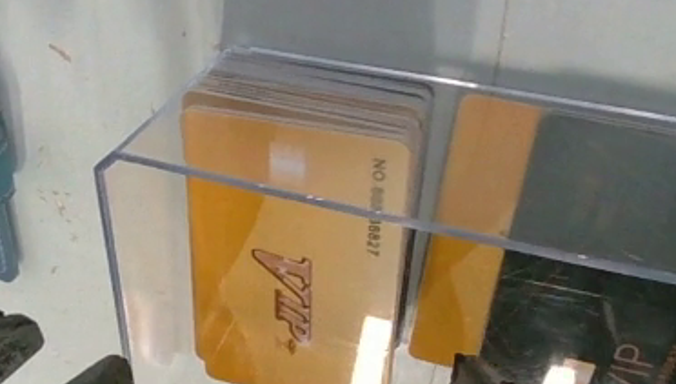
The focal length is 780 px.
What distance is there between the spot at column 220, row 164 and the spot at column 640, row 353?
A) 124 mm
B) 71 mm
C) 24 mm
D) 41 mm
A
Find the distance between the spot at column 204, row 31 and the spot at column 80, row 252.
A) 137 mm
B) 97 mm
B
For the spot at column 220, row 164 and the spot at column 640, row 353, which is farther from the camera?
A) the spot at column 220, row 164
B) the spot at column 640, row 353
B
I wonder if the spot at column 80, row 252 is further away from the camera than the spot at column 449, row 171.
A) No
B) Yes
B
